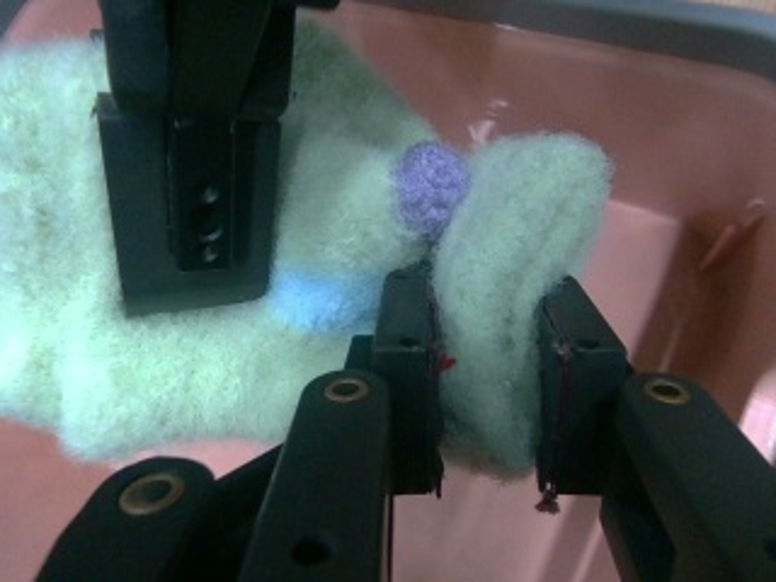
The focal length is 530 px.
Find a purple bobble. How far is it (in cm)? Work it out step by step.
Position in the image: (432, 175)
Opposite edges: (405, 224), (450, 149)
Size in the image = sqrt((450 - 405)^2 + (224 - 149)^2) = 87 px
True size: about 1.6 cm
Depth = focal length * true size / size in the image = 530 * 1.6 / 87 = 9.7 cm
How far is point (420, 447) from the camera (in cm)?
7.4
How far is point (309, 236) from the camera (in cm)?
9.1
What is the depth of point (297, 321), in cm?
9.3
